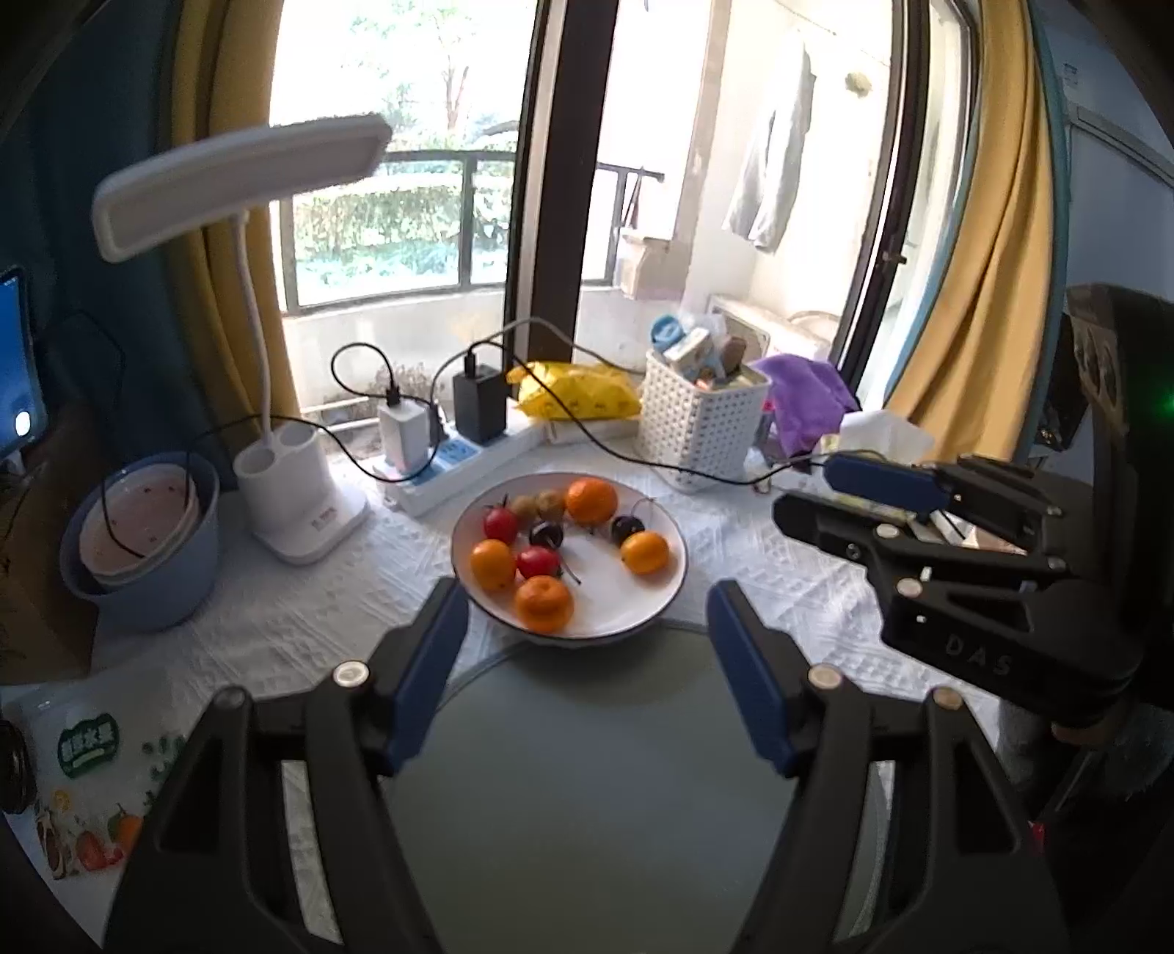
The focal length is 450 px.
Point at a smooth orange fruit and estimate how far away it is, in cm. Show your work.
Position in the image: (491, 561)
Opposite edges: (492, 539), (492, 590)
Apparent span = 590 - 539 = 51 px
True span ≈ 3.6 cm
Depth = focal length · true span / apparent span = 450 · 3.6 / 51 = 31.8 cm
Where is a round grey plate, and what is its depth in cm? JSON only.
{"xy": [585, 803], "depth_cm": 20.3}
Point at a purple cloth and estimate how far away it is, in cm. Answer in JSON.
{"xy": [808, 395], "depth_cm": 51.6}
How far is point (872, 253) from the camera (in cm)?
77.0
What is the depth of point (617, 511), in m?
0.386
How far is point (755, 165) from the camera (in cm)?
130.7
